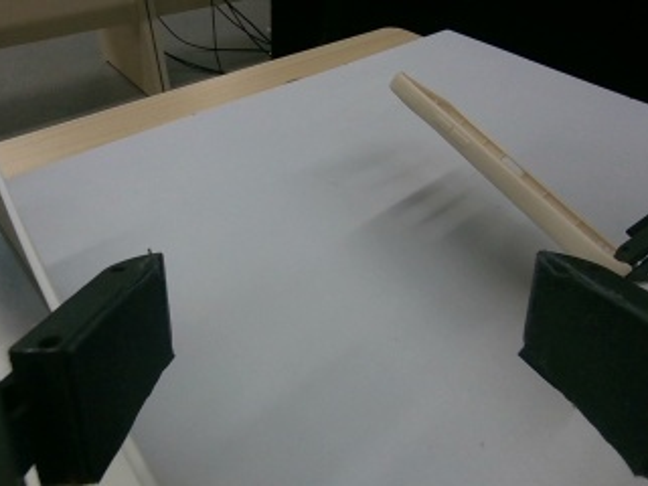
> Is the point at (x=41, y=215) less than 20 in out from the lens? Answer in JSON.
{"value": true}
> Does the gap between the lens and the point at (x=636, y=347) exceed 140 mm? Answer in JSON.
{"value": false}
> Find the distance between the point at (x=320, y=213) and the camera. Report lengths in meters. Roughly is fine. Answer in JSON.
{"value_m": 0.33}
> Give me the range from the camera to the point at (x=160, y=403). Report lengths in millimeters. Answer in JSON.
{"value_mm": 216}
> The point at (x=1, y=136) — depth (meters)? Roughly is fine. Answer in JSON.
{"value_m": 1.53}
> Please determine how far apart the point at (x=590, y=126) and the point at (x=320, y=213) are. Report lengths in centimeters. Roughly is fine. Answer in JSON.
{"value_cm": 30}
